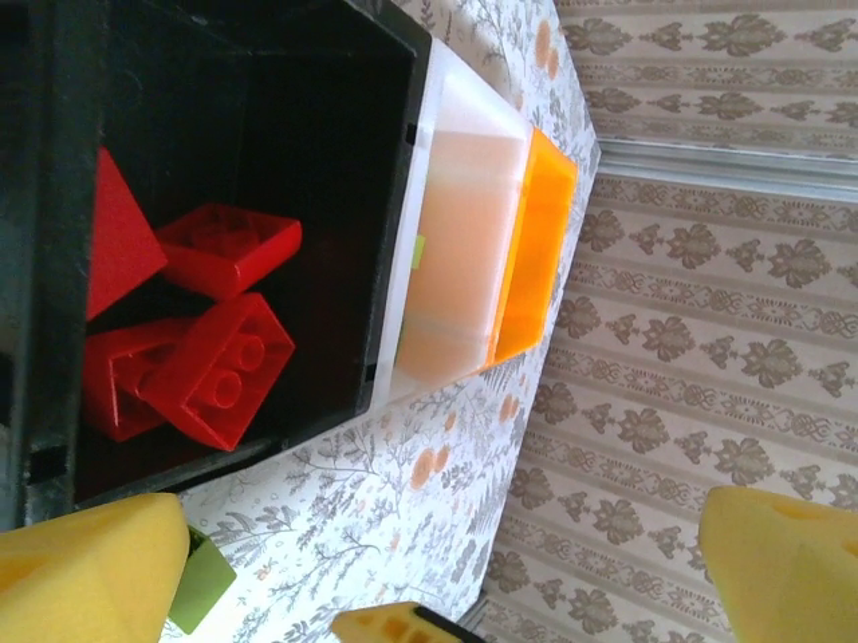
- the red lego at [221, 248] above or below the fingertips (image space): above
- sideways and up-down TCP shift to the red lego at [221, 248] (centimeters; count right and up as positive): [-7.4, +1.8]
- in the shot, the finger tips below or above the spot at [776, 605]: above
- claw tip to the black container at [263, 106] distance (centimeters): 17.8
